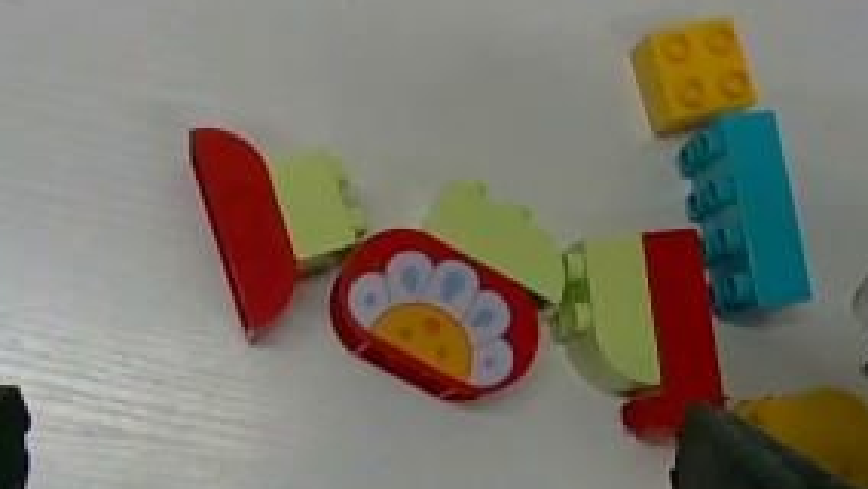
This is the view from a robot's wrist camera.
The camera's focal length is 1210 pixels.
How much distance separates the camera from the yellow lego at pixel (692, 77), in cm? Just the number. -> 39.6
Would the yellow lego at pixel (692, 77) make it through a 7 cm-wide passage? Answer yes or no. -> Yes.
